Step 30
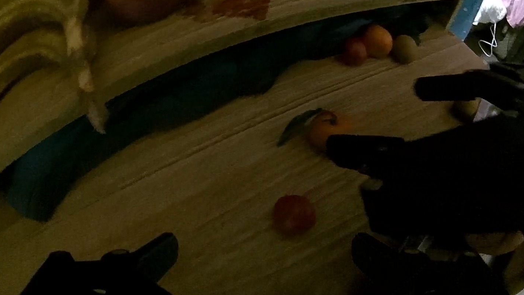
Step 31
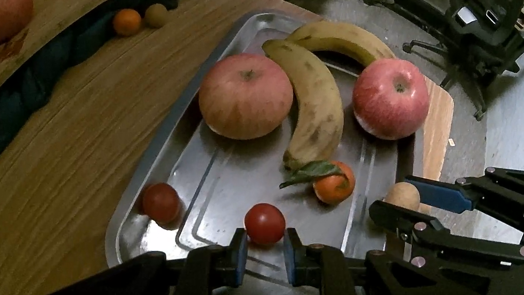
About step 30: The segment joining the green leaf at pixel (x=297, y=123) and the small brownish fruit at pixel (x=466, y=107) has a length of 17 centimeters.
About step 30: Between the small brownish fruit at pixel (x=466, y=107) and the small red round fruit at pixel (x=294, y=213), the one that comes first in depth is the small red round fruit.
